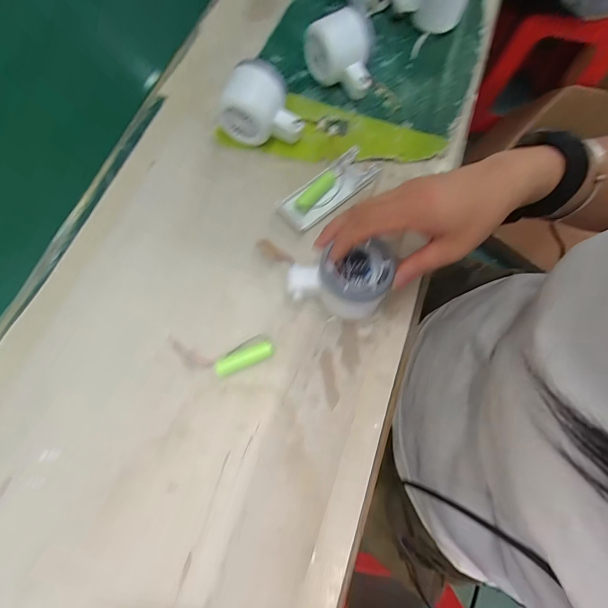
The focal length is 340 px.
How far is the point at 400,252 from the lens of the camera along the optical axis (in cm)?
26.0

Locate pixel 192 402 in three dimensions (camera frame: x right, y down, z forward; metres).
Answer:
(-0.091, 0.080, 0.277)

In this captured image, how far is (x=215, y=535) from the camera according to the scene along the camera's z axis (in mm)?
250

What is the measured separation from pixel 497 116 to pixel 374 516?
1.22m

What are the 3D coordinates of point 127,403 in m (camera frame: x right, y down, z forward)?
(-0.141, 0.080, 0.274)

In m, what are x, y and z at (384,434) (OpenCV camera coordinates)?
(0.065, 0.106, 0.277)

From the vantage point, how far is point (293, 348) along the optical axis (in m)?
0.29

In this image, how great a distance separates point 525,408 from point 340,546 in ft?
0.53

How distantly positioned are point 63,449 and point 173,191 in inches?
9.65

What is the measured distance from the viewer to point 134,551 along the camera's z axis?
0.25 metres

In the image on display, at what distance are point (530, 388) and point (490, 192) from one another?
0.434ft

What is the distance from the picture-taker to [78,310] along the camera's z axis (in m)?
0.29

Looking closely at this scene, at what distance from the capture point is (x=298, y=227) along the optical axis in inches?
12.87

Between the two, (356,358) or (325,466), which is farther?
(356,358)

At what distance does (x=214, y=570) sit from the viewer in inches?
9.61

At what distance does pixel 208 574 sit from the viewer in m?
0.24

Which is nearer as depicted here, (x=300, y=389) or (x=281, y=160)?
(x=300, y=389)

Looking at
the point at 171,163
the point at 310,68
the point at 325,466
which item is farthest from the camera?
the point at 310,68

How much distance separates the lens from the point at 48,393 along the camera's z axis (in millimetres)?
278

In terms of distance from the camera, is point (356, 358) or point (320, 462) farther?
point (356, 358)

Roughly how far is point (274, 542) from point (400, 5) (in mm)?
561

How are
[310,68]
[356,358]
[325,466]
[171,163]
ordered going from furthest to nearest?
[310,68], [171,163], [356,358], [325,466]

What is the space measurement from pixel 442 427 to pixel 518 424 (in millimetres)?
123
